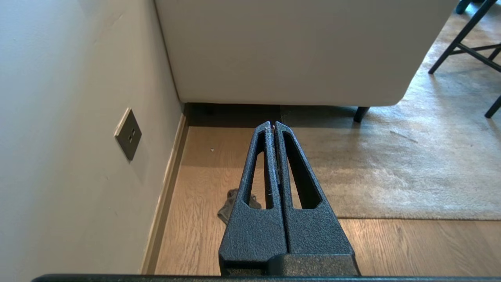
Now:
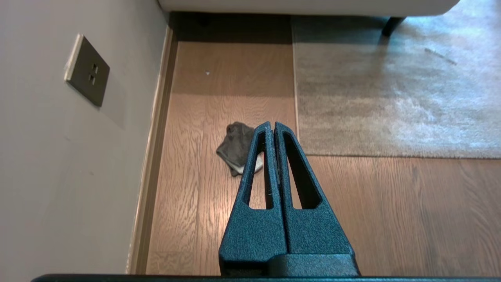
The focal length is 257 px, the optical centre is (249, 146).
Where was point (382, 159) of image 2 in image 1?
[368, 221]
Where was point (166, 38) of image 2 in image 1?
[180, 123]
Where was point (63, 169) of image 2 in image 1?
[100, 200]
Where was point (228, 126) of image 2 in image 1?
[229, 191]
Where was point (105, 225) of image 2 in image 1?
[116, 267]
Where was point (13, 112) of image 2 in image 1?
[85, 149]
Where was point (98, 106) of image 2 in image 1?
[130, 160]
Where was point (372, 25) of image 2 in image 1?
[345, 114]
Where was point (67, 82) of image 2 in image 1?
[115, 137]
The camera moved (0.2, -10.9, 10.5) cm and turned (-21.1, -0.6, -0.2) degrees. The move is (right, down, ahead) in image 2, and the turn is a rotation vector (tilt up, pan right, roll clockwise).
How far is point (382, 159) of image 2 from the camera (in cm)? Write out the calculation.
In image 1: (368, 221)
Lens distortion: small
With the camera's turn undone = (368, 221) rotated by (21.1, 0.6, 0.2) degrees = (367, 125)
Shift in y = 125 − 159 = -34 px
Pixels from centre = 125 − 146 = -21 px
Depth = (focal length × move down − pixels from centre × move ahead) / shift = (257 × (-10.9) − (-21) × 10.5) / (-34) = (-2801.3 − (-220.5)) / (-34) = -2580.8 / (-34) = 75.9 cm
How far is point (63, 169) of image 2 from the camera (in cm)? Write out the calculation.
In image 1: (100, 200)
Lens distortion: small
With the camera's turn undone = (100, 200) rotated by (21.1, 0.6, 0.2) degrees = (105, 104)
Shift in y = 104 − 169 = -65 px
Pixels from centre = 104 − 146 = -42 px
Depth = (focal length × move down − pixels from centre × move ahead) / shift = (257 × (-10.9) − (-42) × 10.5) / (-65) = (-2801.3 − (-441)) / (-65) = -2360.3 / (-65) = 36.3 cm
